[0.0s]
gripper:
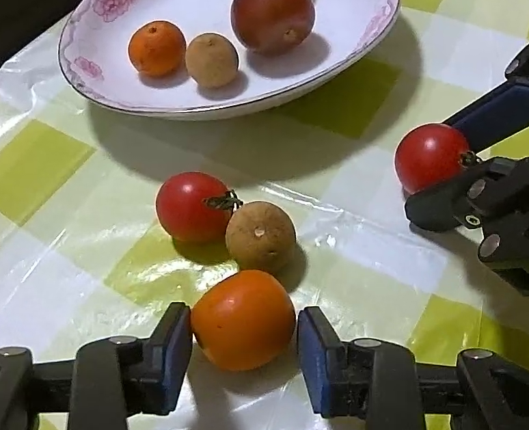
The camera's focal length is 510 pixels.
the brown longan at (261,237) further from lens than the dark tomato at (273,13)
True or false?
false

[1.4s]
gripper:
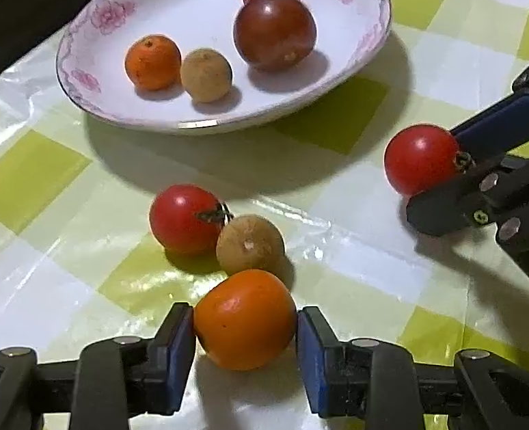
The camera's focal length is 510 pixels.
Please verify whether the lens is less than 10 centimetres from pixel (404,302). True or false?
false

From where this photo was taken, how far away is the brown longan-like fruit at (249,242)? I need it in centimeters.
approximately 17.9 centimetres

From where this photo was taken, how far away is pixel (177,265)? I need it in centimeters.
approximately 20.1 centimetres

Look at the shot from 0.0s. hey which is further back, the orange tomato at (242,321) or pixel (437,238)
pixel (437,238)

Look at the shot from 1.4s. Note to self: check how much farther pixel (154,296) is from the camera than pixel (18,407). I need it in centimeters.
approximately 11.7 centimetres

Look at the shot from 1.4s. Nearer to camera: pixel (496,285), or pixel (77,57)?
pixel (496,285)

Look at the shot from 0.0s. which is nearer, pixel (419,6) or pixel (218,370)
pixel (218,370)

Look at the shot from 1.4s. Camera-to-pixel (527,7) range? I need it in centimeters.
approximately 27.7 centimetres

